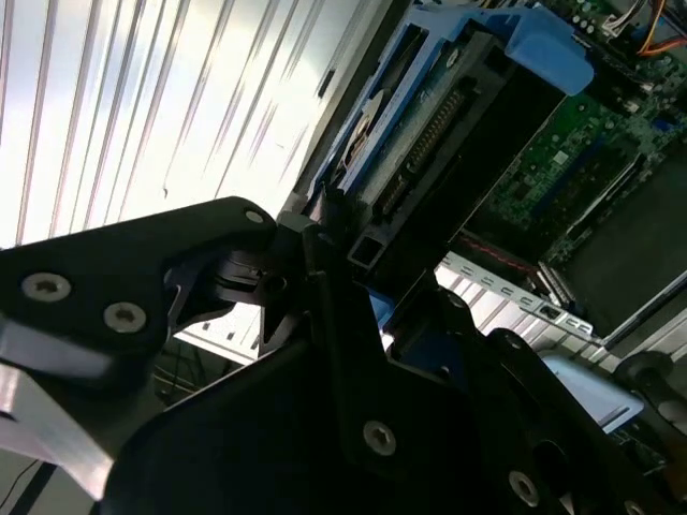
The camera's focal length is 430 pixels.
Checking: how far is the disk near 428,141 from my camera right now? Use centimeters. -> 11.8
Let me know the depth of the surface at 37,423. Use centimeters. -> 6.5
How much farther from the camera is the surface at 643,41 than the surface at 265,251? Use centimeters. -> 27.3
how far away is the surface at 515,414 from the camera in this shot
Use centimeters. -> 8.4
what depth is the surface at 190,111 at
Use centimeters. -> 48.3
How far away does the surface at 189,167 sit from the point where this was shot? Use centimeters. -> 51.9
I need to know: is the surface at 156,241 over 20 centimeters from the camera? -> No.
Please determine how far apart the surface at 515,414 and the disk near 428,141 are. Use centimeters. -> 7.2
